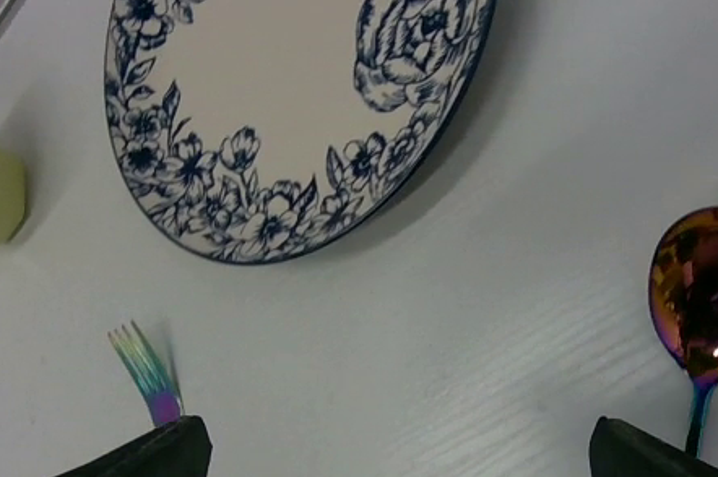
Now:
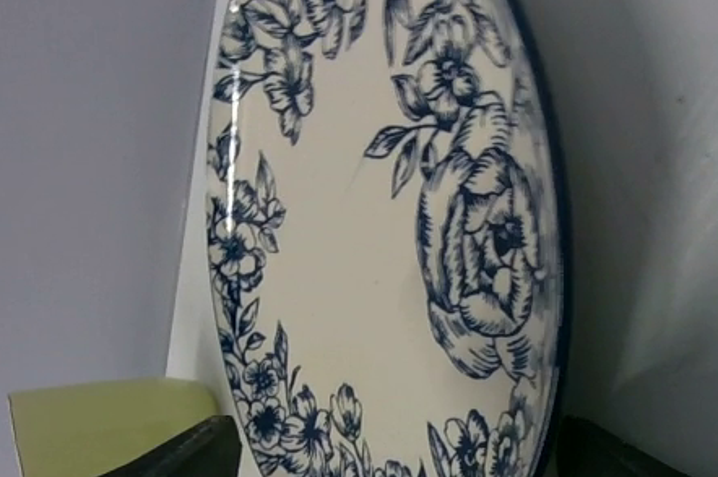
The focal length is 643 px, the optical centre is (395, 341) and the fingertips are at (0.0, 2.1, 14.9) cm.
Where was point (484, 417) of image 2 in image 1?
[383, 135]
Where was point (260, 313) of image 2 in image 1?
[154, 71]
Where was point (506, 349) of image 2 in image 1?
[413, 91]
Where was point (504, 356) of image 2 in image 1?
[411, 95]
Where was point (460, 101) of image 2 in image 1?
out of view
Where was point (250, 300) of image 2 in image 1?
[146, 58]
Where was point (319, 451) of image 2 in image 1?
[197, 183]
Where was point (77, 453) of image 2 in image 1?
out of view
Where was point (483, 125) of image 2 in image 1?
out of view
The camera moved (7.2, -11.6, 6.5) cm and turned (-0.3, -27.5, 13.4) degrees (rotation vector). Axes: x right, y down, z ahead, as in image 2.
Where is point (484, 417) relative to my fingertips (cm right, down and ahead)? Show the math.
Same point in image 1: (383, 135)
Lens distortion: small
With the camera's turn undone = (383, 135) rotated by (0.3, 27.5, -13.4) degrees = (655, 82)
Disparity in y = 82 − 417 = -335 px
Pixels from centre = 82 − 341 = -259 px
Depth = (focal length × move down − pixels from centre × move ahead) ÷ disparity = (643 × (-11.6) − (-259) × 6.5) ÷ (-335) = (-7458.8 − (-1683.5)) ÷ (-335) = -5775.3 ÷ (-335) = 17.2 cm
Right of the camera = (x − centre x) × depth ÷ focal length = (484 − 395) × 17.2 ÷ 643 = 2.4 cm
Down from the camera = (y − centre y) × depth ÷ focal length = (417 − 341) × 17.2 ÷ 643 = 2.0 cm
From the fingertips = (right, down, depth) − fingertips = (2.4, 2.0, 17.2) − (0.0, 2.1, 14.9) = (2.4, -0.1, 2.3) cm
Between the fingers? no
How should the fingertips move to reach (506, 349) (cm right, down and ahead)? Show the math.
Same point in image 1: (413, 91)
Lens distortion: small
With the camera's turn undone = (413, 91) rotated by (0.3, 27.5, -13.4) degrees = (678, 21)
Disparity in y = 21 − 349 = -328 px
Pixels from centre = 21 − 341 = -320 px
Depth = (focal length × move down − pixels from centre × move ahead) ÷ disparity = (643 × (-11.6) − (-320) × 6.5) ÷ (-328) = (-7458.8 − (-2080)) ÷ (-328) = -5378.8 ÷ (-328) = 16.4 cm
Right of the camera = (x − centre x) × depth ÷ focal length = (506 − 395) × 16.4 ÷ 643 = 2.8 cm
Down from the camera = (y − centre y) × depth ÷ focal length = (349 − 341) × 16.4 ÷ 643 = 0.2 cm
From the fingertips = (right, down, depth) − fingertips = (2.8, 0.2, 16.4) − (0.0, 2.1, 14.9) = (2.8, -1.9, 1.5) cm
Between the fingers? no
